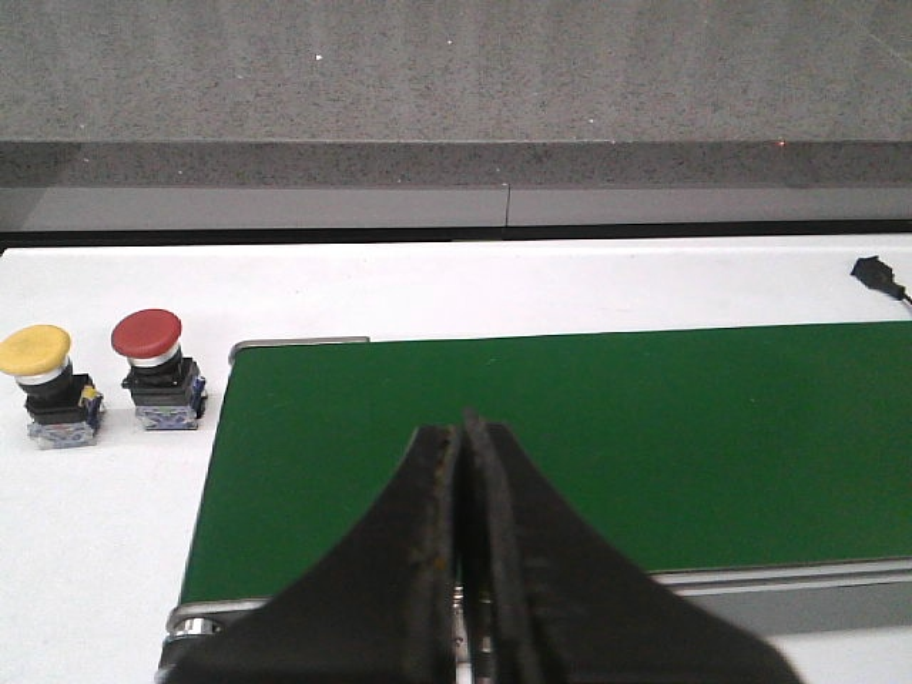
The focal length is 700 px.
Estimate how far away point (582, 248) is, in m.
0.60
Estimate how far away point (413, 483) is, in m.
0.09
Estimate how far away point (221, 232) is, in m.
0.59
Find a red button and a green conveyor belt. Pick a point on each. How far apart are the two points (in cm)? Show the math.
Red button: pixel (147, 334), depth ≈ 40.5 cm
Green conveyor belt: pixel (736, 448), depth ≈ 35.7 cm
Offset across the image ≈ 32.5 cm
Depth offset = 40.5 − 35.7 = 4.8 cm
Distance = √(offset across the image² + depth offset²) = √(32.5² + 4.8²) = 32.9 cm
